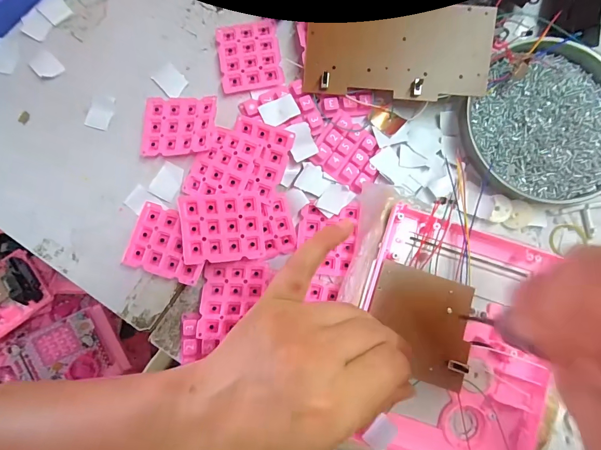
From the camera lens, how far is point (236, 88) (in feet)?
0.96

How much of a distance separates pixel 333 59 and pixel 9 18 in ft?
0.92

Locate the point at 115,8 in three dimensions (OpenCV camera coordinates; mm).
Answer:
(-162, -190, 310)

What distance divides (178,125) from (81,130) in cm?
8.6

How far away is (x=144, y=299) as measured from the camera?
0.900 feet

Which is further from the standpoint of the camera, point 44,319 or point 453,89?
point 44,319

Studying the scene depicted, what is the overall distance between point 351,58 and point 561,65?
18.1 centimetres

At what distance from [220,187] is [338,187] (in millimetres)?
95

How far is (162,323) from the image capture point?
283mm

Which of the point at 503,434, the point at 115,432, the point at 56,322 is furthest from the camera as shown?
the point at 56,322

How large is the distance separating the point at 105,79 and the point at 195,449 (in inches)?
11.33

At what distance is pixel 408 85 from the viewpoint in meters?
0.28

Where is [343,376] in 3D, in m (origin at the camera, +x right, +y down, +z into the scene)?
(0.019, 0.067, 0.156)

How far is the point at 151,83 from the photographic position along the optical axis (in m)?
0.30

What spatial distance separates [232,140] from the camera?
0.902 feet

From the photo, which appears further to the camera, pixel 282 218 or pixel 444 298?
pixel 282 218

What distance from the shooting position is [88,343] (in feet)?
1.98

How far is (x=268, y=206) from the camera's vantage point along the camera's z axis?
0.28 m

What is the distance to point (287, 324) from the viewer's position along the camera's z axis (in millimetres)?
169

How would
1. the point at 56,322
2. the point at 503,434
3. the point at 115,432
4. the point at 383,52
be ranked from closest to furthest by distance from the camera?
the point at 115,432 → the point at 503,434 → the point at 383,52 → the point at 56,322

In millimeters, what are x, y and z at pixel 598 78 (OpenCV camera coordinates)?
(252, -124, 300)

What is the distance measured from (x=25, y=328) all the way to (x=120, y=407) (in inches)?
23.74
